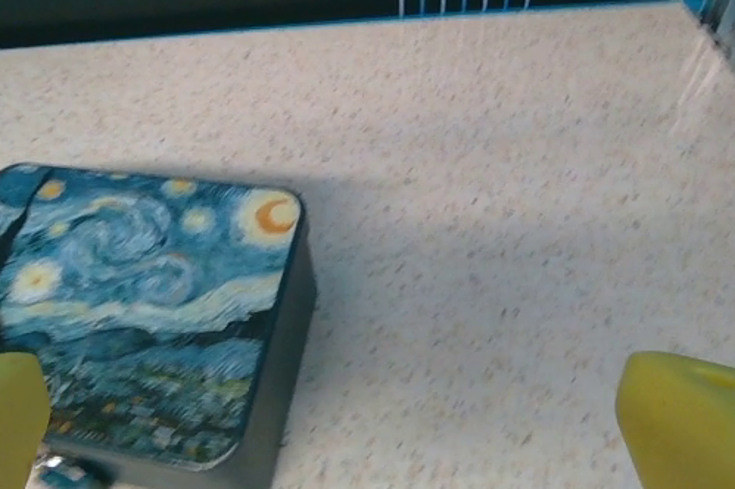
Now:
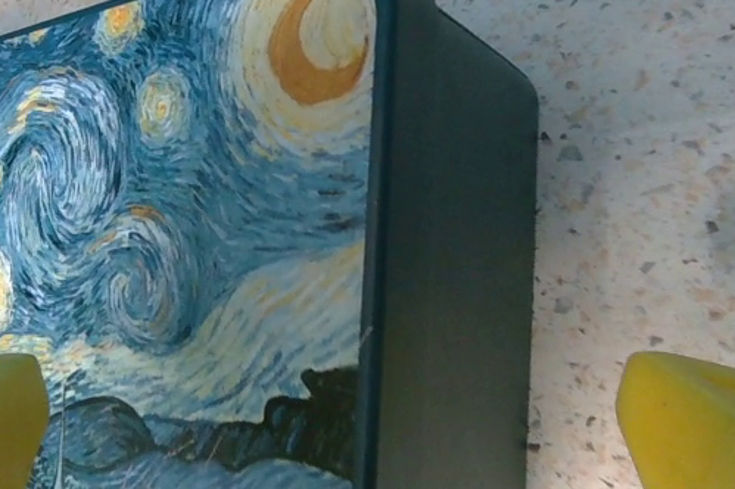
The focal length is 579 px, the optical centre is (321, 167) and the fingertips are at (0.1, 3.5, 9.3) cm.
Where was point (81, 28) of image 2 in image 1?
[153, 182]
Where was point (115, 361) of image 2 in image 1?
[140, 311]
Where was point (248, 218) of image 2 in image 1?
[234, 262]
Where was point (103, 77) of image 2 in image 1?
[165, 203]
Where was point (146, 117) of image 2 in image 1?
[188, 222]
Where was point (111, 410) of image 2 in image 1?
[129, 332]
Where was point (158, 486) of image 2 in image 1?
[156, 358]
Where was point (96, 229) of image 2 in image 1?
[142, 259]
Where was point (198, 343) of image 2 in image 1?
[196, 303]
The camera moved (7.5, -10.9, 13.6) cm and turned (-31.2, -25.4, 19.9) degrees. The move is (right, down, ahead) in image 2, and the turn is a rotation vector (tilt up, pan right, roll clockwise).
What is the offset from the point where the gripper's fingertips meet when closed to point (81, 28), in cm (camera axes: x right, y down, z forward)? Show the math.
Same point in image 1: (153, 182)
Lens distortion: small
With the camera's turn undone = (153, 182) rotated by (31.2, 25.4, -19.9) degrees = (368, -139)
Disparity in x = 368 − 81 = 287 px
Pixels from centre = 368 − 321 = 47 px
Depth = (focal length × move right − pixels from centre × move ahead) ÷ disparity = (579 × 7.5 − 47 × 13.6) ÷ 287 = (4342.5 − 639.2) ÷ 287 = 3703.3 ÷ 287 = 12.9 cm
Right of the camera = (x − centre x) × depth ÷ focal length = (81 − 321) × 12.9 ÷ 579 = -5.3 cm
Down from the camera = (y − centre y) × depth ÷ focal length = (28 − 167) × 12.9 ÷ 579 = -3.1 cm
Offset = (right, down, depth) − fingertips = (-5.3, -3.1, 12.9) − (0.1, 3.5, 9.3) = (-5.4, -6.6, 3.6) cm
Would the fingertips close on that exact spot? no
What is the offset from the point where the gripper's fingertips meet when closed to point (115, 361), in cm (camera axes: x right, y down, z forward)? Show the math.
Same point in image 1: (140, 311)
Lens distortion: small
With the camera's turn undone = (140, 311) rotated by (31.2, 25.4, -19.9) degrees = (406, -4)
Disparity in y = -4 − 361 = -365 px
Pixels from centre = -4 − 167 = -171 px
Depth = (focal length × move down − pixels from centre × move ahead) ÷ disparity = (579 × (-10.9) − (-171) × 13.6) ÷ (-365) = (-6311.1 − (-2325.6)) ÷ (-365) = -3985.5 ÷ (-365) = 10.9 cm
Right of the camera = (x − centre x) × depth ÷ focal length = (115 − 321) × 10.9 ÷ 579 = -3.9 cm
Down from the camera = (y − centre y) × depth ÷ focal length = (361 − 167) × 10.9 ÷ 579 = 3.7 cm
Offset = (right, down, depth) − fingertips = (-3.9, 3.7, 10.9) − (0.1, 3.5, 9.3) = (-4.0, 0.2, 1.6) cm
Would the fingertips close on that exact spot? maybe
